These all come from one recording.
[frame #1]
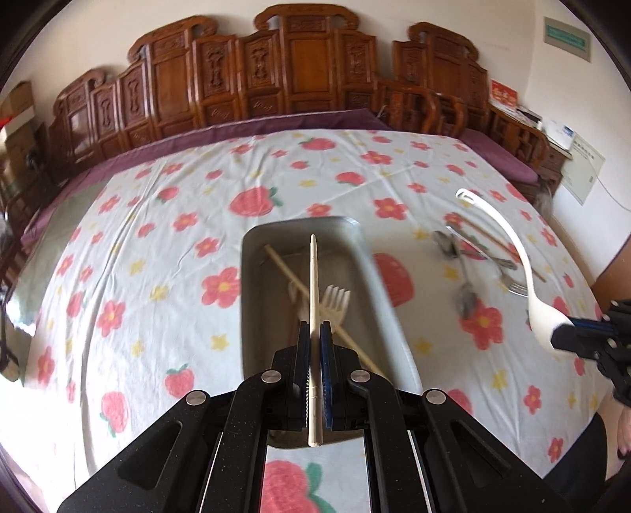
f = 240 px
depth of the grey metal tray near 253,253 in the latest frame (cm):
25
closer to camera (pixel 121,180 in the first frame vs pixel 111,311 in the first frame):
pixel 111,311 in the first frame
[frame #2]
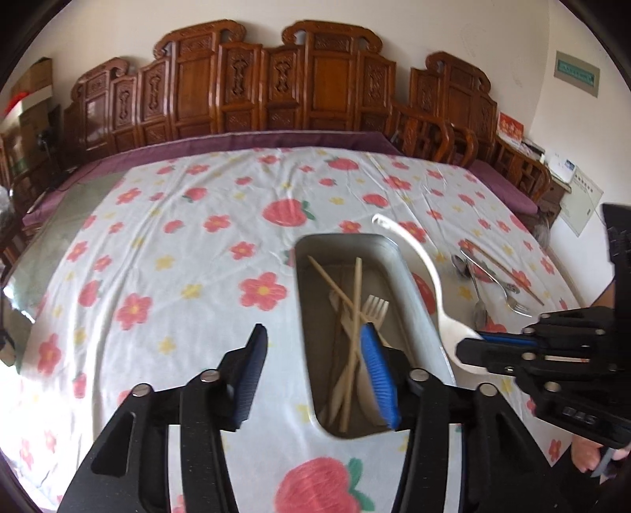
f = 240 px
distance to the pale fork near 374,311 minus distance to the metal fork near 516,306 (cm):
-4
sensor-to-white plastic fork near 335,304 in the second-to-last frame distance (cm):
23
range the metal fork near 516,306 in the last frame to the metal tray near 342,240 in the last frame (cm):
31
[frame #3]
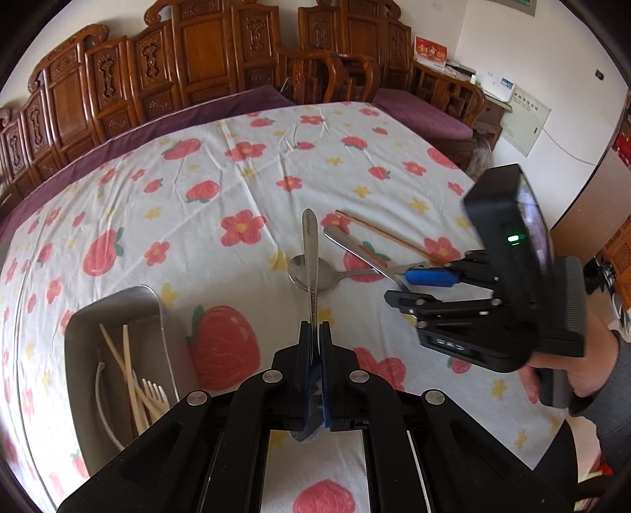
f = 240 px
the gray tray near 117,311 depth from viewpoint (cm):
17
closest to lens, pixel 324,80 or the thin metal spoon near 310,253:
thin metal spoon near 310,253
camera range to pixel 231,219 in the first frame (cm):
34
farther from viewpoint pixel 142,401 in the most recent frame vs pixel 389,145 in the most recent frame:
pixel 389,145 in the most recent frame
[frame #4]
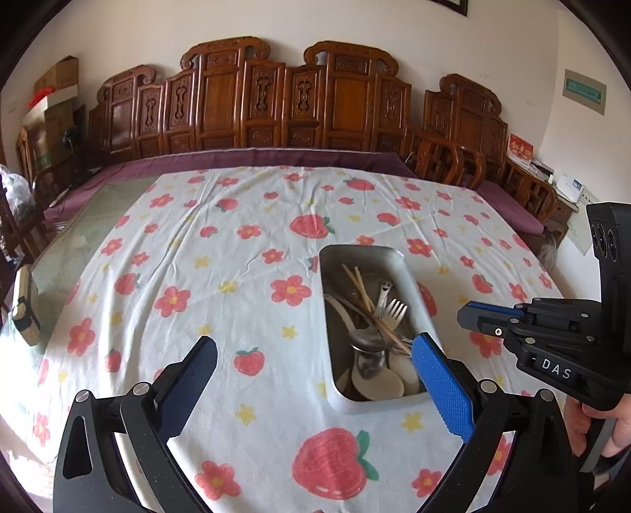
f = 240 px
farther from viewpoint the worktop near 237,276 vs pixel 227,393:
worktop near 237,276
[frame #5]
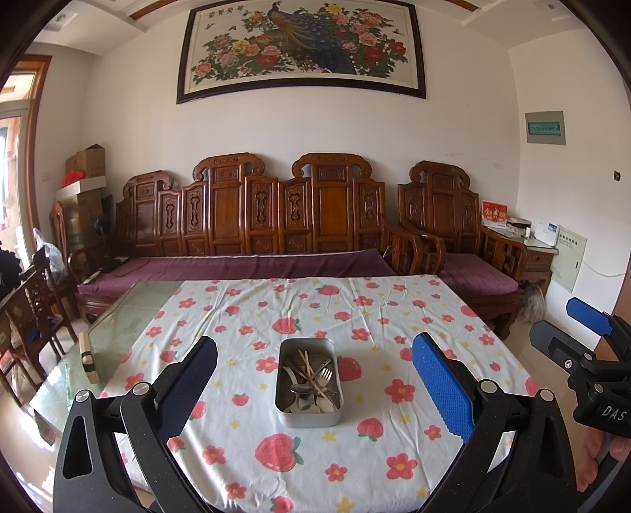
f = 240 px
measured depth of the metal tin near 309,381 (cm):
47
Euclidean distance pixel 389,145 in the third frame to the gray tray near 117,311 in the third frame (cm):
49
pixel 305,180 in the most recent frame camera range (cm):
150
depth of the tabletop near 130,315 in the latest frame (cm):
67
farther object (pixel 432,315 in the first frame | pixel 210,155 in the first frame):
pixel 210,155 in the first frame
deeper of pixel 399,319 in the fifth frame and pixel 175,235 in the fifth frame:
pixel 175,235 in the fifth frame
